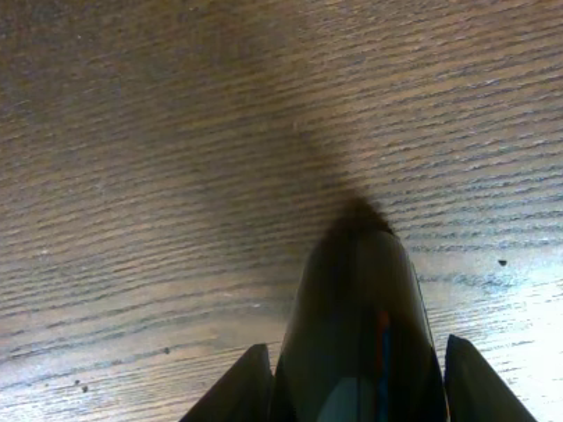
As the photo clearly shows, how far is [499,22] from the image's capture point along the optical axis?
0.371ft

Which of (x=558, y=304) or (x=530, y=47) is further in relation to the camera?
(x=558, y=304)

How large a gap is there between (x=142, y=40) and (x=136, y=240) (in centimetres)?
6.0

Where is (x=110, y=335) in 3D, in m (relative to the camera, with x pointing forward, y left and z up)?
(0.161, 0.057, -0.042)

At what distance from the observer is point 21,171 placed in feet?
0.481

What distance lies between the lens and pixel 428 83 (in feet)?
0.396

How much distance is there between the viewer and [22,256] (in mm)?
156

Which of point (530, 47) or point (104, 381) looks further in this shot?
point (104, 381)

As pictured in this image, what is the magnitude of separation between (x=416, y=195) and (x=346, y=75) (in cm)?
4.0

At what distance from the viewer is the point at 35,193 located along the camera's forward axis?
14.8 centimetres

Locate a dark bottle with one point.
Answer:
(355, 289)

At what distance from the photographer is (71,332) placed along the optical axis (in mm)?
163

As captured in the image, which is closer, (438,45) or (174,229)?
(438,45)

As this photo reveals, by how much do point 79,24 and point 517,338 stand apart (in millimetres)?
162

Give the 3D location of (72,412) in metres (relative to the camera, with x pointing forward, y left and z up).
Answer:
(0.174, 0.074, -0.073)

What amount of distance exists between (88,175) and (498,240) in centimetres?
12.6

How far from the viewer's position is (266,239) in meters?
0.142

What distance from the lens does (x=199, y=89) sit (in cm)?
13.1
